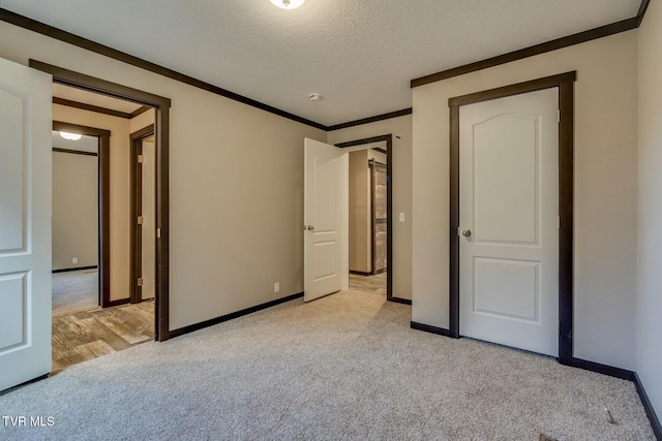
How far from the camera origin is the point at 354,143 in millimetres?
4547

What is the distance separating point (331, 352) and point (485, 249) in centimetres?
156

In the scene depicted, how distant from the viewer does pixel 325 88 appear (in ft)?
11.0

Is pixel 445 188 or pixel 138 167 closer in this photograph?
pixel 445 188

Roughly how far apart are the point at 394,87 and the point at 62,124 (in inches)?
150

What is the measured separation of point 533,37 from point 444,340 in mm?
2507

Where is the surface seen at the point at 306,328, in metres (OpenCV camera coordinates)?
(-0.24, 1.06, 3.18)

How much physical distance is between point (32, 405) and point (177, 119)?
2.33m

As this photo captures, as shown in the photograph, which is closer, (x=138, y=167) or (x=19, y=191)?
(x=19, y=191)

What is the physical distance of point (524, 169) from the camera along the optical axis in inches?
102

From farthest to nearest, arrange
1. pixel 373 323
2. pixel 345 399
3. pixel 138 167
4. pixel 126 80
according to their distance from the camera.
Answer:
pixel 138 167 → pixel 373 323 → pixel 126 80 → pixel 345 399

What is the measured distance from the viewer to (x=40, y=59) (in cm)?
223

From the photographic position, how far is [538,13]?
2.13m

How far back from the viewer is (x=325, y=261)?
4414 millimetres

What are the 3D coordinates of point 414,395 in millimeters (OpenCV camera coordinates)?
(517, 1086, 2027)

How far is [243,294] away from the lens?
3.63 metres

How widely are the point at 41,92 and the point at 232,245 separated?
1.95 meters

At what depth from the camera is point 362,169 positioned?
611 centimetres

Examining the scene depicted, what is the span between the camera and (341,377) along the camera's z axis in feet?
7.37

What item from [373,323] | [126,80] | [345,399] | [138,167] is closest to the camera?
[345,399]

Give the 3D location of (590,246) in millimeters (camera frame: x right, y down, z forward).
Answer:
(1844, 184, 2322)

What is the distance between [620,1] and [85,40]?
3.60 m

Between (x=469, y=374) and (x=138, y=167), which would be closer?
(x=469, y=374)
